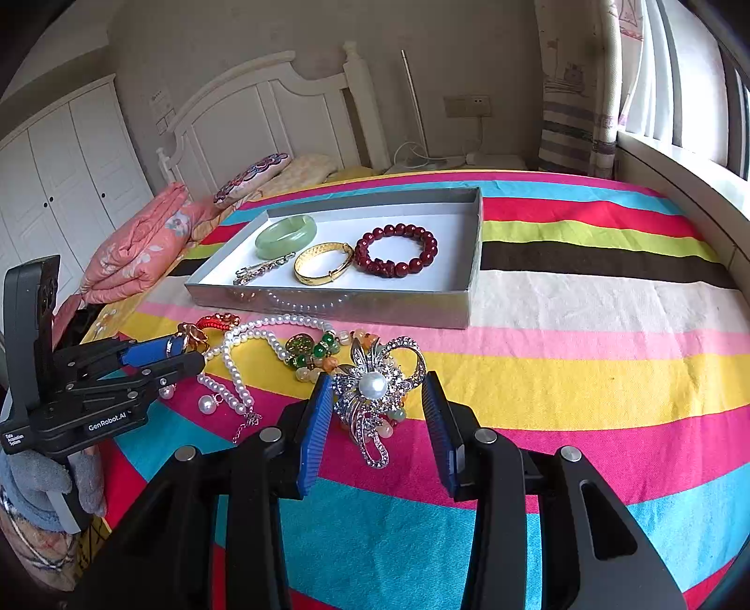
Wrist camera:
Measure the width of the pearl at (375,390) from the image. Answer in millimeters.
12 mm
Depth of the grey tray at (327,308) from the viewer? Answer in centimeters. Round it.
20 cm
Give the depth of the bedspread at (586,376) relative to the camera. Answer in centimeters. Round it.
13 cm
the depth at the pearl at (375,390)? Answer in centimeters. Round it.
12 cm
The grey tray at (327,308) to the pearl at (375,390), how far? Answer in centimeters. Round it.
10 cm
